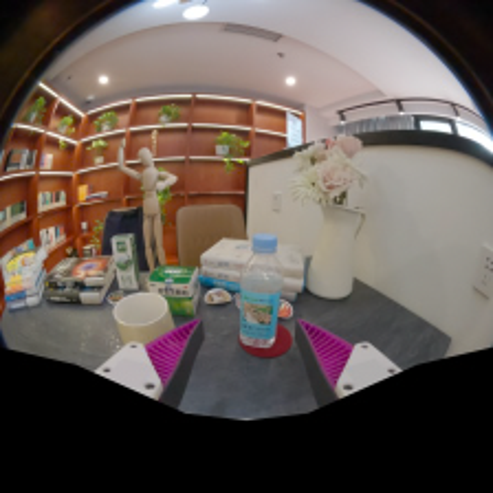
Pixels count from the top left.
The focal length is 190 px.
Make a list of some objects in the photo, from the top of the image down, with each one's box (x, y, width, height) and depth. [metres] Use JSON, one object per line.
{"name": "green potted plant", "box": [158, 103, 22, 20], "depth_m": 1.778}
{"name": "green potted plant", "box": [216, 132, 33, 40], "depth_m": 2.098}
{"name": "wooden mannequin figure", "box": [119, 139, 59, 134], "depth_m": 0.356}
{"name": "white flower vase", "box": [216, 145, 13, 11], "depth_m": 2.101}
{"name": "beige chair", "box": [176, 205, 70, 61], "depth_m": 1.021}
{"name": "white flower vase", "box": [306, 205, 59, 94], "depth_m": 0.391}
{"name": "green potted plant", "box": [90, 220, 13, 35], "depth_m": 1.937}
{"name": "plastic water bottle", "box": [240, 233, 44, 115], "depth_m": 0.230}
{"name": "green white carton", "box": [112, 233, 27, 58], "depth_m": 0.373}
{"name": "green white carton", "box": [147, 266, 53, 51], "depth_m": 0.313}
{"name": "seashell", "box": [205, 288, 26, 16], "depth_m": 0.411}
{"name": "white cup", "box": [112, 293, 62, 50], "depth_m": 0.253}
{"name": "red round coaster", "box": [238, 324, 55, 35], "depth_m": 0.283}

